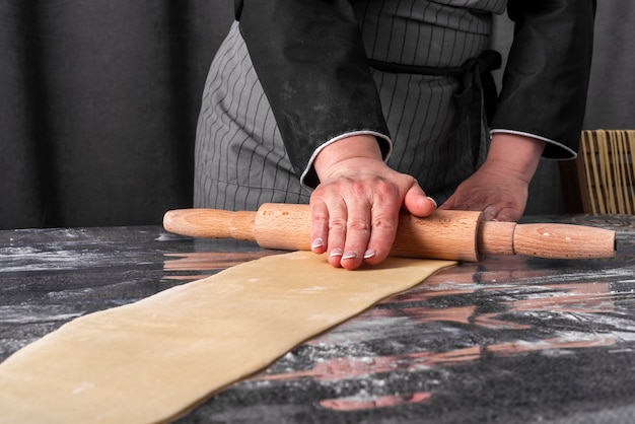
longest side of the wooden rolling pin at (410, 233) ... 43 cm
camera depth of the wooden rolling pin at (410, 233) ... 105 cm
